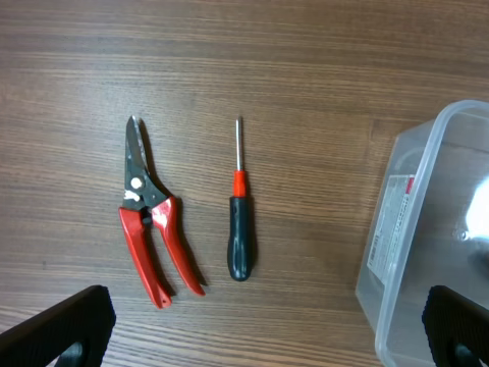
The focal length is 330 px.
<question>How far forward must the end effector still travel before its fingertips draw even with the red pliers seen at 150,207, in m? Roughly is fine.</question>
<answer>0.18</answer>
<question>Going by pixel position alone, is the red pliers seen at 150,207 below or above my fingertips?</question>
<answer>above</answer>
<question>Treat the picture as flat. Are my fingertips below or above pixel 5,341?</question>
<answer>above</answer>
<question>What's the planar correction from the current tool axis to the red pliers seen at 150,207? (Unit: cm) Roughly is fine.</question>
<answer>11 to the left, then 7 down</answer>
